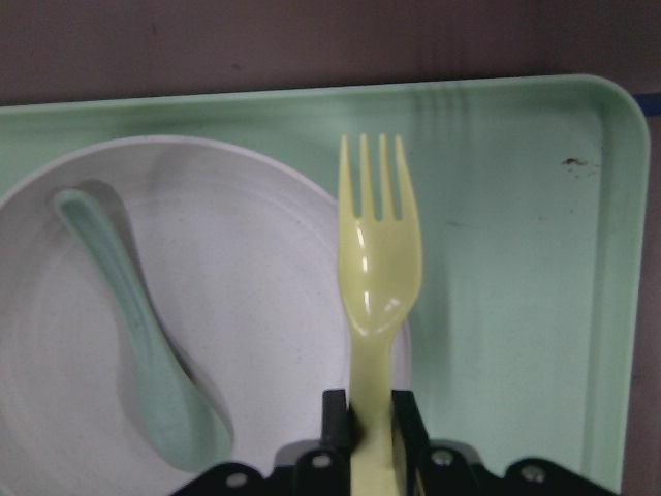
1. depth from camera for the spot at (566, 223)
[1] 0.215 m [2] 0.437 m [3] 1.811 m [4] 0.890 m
1
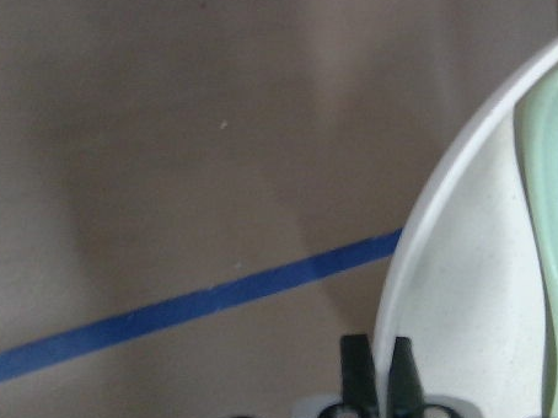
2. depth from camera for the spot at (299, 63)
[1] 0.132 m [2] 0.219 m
2
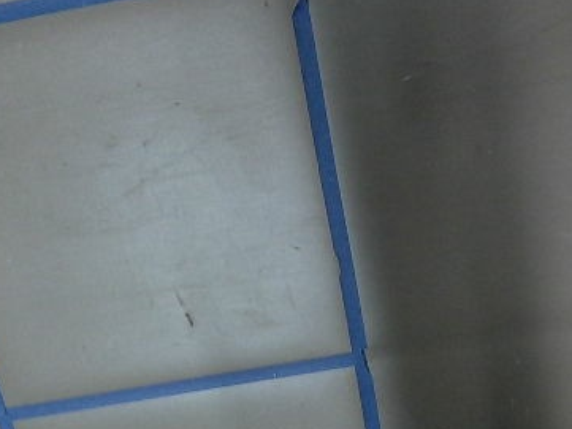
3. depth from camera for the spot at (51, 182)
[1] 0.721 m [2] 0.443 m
2
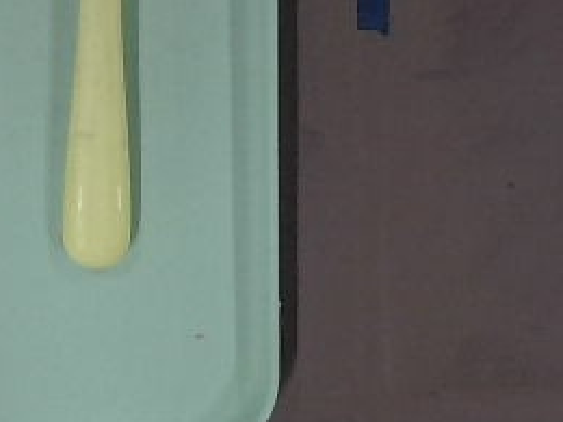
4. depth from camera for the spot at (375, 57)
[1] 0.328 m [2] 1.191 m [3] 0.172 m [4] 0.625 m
1
